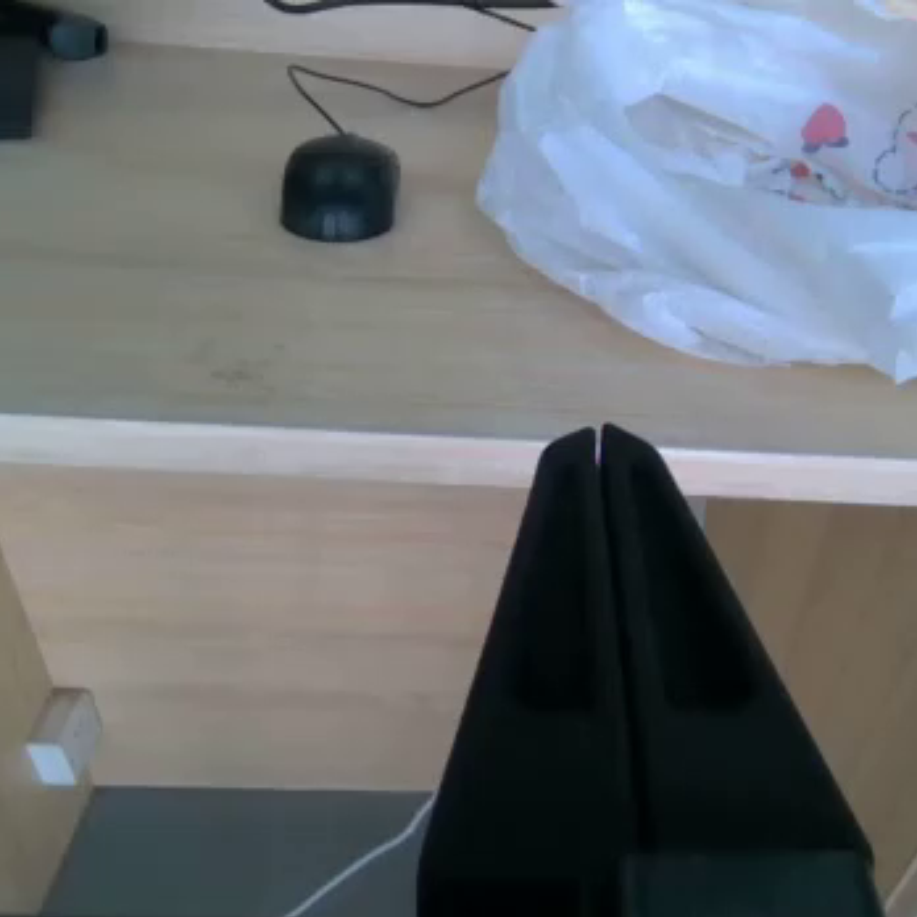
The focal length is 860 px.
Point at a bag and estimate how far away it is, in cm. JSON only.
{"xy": [897, 246], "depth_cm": 22.9}
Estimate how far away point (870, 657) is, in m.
0.504
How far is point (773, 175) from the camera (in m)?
0.443
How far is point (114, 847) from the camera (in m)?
1.097
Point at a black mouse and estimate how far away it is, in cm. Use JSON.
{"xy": [341, 167], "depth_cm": 37.8}
